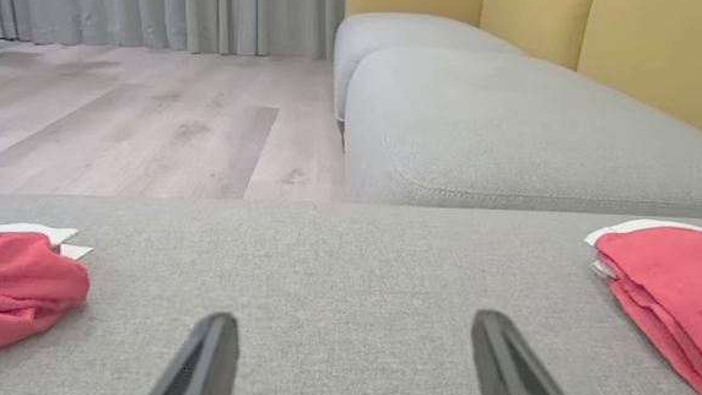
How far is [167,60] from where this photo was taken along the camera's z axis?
3394 millimetres

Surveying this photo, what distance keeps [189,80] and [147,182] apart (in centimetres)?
141.7

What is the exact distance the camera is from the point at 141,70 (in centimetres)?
306.3

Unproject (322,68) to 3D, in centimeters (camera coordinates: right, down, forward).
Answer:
(-16.1, -72.2, 352.8)

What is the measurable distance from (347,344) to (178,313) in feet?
0.296

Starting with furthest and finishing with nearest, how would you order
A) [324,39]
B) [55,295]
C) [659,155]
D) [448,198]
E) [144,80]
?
[324,39], [144,80], [659,155], [448,198], [55,295]

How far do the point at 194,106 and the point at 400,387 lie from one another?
231.7cm

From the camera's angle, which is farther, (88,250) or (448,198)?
(448,198)

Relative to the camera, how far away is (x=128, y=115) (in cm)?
222.2

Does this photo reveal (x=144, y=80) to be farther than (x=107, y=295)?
Yes

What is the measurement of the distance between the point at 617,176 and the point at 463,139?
192 millimetres

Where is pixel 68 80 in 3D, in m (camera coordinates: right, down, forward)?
(-1.242, -0.511, 2.717)

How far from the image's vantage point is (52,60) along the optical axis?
3.130 metres

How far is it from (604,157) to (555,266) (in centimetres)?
42.5

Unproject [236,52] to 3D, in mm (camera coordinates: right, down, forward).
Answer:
(-696, -874, 3804)

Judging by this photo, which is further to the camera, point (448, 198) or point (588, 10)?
point (588, 10)

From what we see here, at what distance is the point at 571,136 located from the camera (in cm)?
80.4

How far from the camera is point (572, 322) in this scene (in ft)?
1.035

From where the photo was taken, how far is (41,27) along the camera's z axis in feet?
12.161

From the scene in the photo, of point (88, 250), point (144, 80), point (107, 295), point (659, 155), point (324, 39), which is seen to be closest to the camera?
point (107, 295)

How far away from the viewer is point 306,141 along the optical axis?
2.076 meters

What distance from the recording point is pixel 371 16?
258.5cm

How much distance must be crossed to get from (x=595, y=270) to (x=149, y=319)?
26.9 cm
